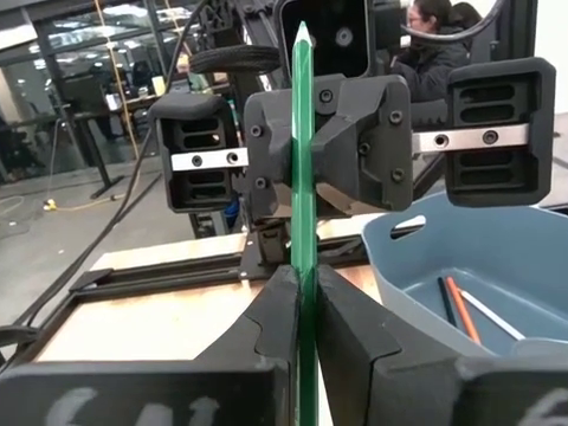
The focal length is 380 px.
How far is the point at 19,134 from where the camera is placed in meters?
4.55

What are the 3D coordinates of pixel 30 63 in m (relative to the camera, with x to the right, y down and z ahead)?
(-2.948, -1.737, 4.288)

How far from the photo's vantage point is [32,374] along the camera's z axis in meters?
0.03

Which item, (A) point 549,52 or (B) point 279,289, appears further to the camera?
(A) point 549,52

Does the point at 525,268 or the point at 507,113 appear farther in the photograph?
the point at 525,268

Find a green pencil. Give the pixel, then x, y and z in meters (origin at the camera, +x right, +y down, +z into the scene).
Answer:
(302, 154), at (0.005, -0.018, 0.116)

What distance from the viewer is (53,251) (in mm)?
3248

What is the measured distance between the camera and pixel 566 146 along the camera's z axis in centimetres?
333.1

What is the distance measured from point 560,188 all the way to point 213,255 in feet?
9.24

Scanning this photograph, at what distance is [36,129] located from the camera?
456.7 centimetres

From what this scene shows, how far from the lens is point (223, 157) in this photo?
20.3cm

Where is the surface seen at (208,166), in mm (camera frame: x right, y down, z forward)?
(-41, -25, 206)

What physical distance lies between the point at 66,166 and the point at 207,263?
4892 mm

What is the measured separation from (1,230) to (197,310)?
4.48 metres

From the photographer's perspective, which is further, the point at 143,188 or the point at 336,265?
the point at 143,188

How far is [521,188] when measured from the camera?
183mm

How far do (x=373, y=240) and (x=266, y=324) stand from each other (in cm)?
44.5

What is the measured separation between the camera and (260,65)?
14.47 inches
